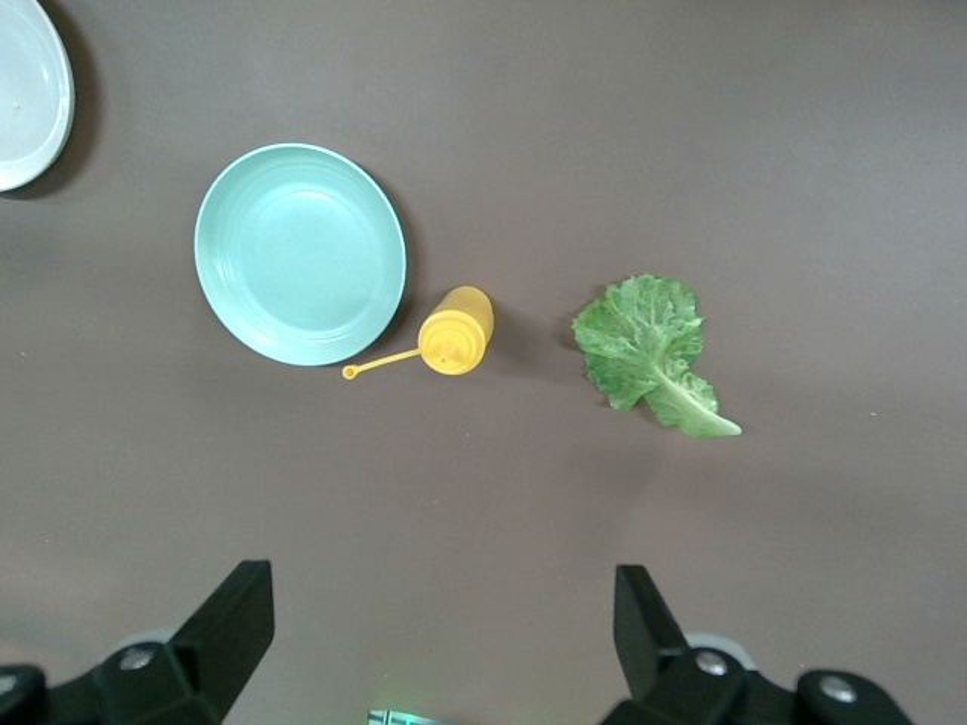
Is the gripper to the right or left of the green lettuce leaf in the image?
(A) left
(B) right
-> (A)
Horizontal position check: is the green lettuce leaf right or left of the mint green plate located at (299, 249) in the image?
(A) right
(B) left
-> (A)
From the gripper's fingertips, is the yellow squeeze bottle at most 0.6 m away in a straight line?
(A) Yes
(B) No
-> (A)
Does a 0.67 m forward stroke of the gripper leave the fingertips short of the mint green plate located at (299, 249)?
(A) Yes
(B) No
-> (B)
